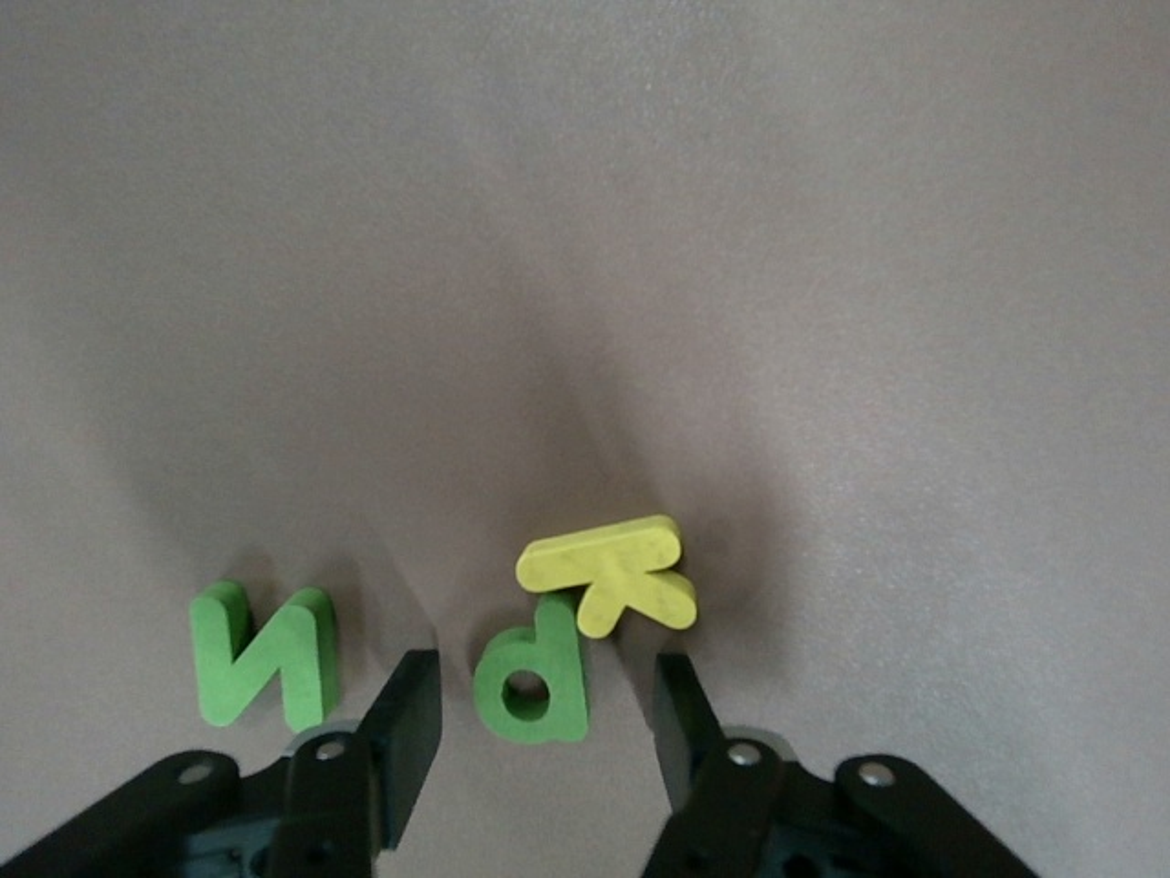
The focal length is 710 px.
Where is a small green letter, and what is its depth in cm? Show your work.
Location: (295, 648)
Edge pixels: (194, 655), (335, 655)
Size in the image = 335 - 194 = 141 px
Physical size ~ 3.1 cm
Distance from the camera = focal length * physical size / size in the image = 710 * 3.1 / 141 = 15.6 cm
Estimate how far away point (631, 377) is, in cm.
13.8
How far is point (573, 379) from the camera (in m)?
0.139
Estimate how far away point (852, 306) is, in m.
0.131
